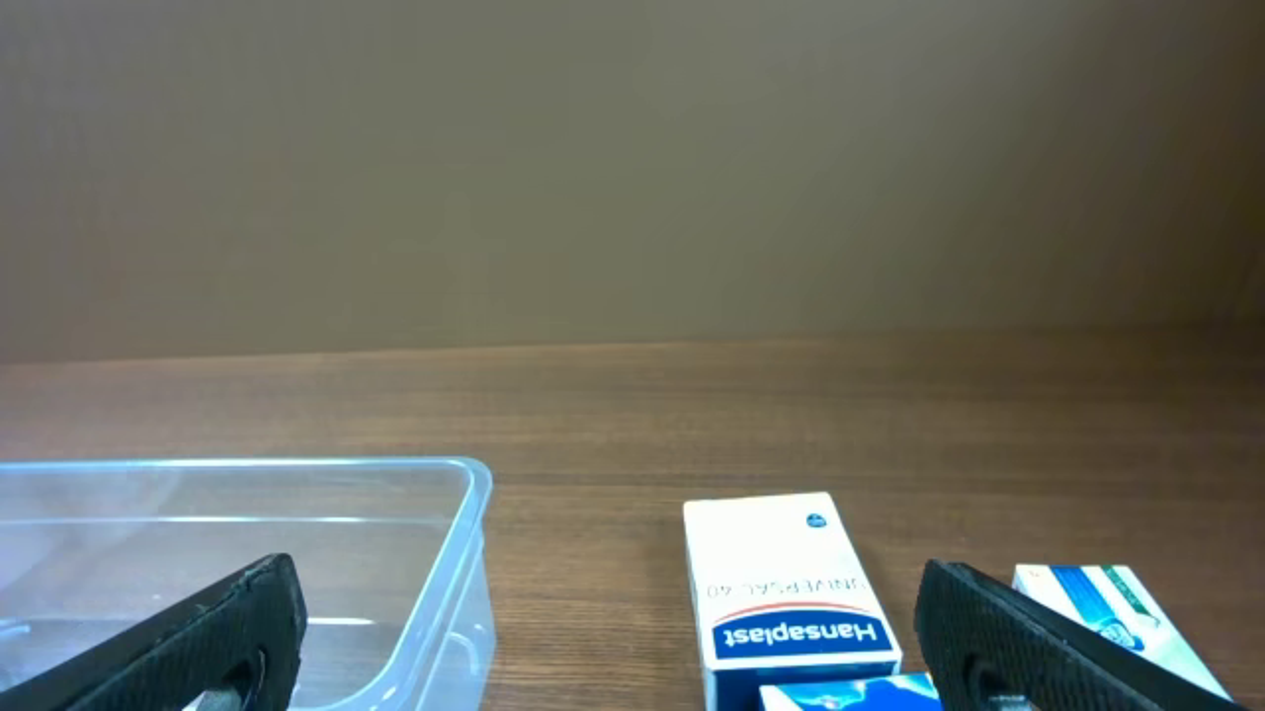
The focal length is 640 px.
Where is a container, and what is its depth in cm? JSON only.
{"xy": [125, 532], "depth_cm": 31.8}
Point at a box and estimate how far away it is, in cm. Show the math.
Location: (787, 613)
Edges: (694, 609), (870, 588)
Apparent span = √((870 - 694)² + (609 - 588)²) = 177 px
True span ≈ 8.0 cm
Distance from the camera = focal length · true span / apparent span = 640 · 8.0 / 177 = 28.9 cm
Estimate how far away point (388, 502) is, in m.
0.299
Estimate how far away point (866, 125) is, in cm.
53.8
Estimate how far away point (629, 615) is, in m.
0.330
